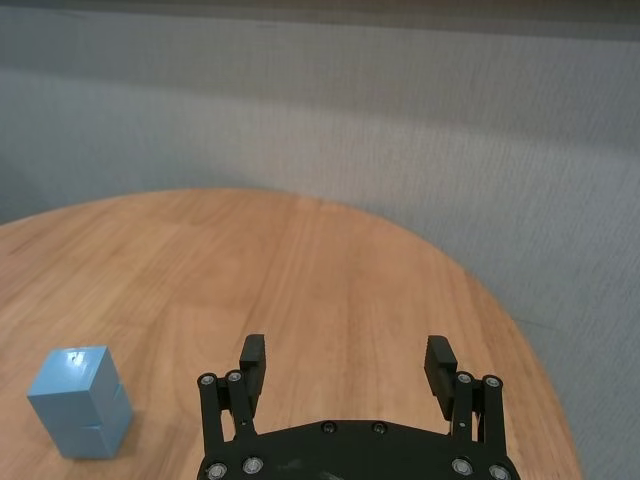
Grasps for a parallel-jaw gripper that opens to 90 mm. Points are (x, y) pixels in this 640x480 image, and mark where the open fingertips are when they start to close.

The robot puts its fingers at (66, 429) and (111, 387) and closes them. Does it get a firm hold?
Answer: No

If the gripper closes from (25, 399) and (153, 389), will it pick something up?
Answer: Yes

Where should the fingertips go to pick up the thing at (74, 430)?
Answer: [[31, 455], [136, 369]]

